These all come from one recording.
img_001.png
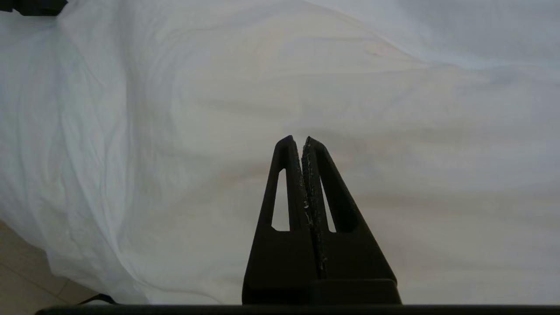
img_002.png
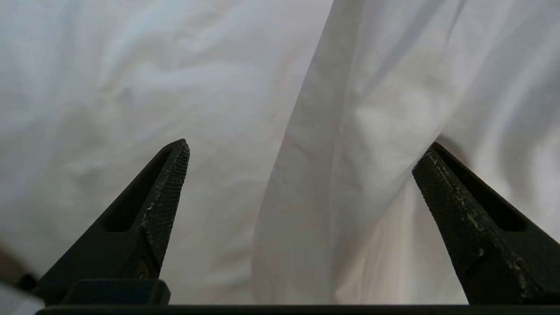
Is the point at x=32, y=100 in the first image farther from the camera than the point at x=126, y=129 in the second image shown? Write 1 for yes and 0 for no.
1

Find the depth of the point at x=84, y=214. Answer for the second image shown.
239 millimeters.

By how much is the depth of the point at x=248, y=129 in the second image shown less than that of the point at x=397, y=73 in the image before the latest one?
53 millimeters.

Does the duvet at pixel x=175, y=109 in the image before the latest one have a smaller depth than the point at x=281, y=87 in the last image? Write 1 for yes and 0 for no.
0

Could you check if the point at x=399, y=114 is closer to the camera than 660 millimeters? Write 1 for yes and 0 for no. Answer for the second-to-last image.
1

